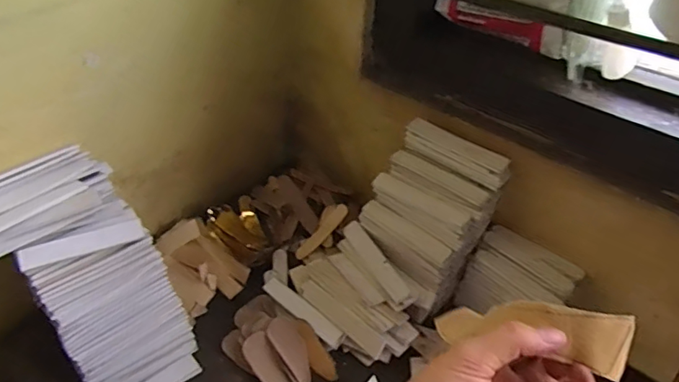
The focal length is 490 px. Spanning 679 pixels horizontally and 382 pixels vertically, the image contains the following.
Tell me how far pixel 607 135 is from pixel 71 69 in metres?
0.591

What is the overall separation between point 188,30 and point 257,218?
261 millimetres

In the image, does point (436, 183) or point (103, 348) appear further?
point (436, 183)

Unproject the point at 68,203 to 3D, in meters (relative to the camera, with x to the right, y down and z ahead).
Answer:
(-0.257, 0.012, 0.440)

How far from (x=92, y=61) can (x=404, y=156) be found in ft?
1.112

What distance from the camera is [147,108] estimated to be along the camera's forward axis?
53.5cm

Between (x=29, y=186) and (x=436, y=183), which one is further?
(x=436, y=183)

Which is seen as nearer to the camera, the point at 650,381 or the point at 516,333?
the point at 516,333

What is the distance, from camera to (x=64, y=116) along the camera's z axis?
463 millimetres

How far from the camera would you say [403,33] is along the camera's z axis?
54.8 cm

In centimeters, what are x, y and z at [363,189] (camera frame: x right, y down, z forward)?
(3.0, -0.3, 67.6)

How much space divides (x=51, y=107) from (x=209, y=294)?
260mm

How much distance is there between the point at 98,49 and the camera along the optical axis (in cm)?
44.9

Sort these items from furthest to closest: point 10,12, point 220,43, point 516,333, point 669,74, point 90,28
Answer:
1. point 220,43
2. point 669,74
3. point 90,28
4. point 10,12
5. point 516,333

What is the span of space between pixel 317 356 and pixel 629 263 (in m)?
0.302

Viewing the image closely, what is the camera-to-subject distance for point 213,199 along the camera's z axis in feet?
2.222

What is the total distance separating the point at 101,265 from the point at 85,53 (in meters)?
0.204

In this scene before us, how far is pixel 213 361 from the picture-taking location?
507mm

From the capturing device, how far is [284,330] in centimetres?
52.0

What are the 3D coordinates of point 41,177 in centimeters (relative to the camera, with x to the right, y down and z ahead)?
(-28.4, -1.2, 43.8)

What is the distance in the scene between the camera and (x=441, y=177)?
0.527 metres

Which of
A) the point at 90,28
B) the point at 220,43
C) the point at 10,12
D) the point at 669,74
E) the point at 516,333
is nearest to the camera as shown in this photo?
the point at 516,333

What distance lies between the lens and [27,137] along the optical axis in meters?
0.449
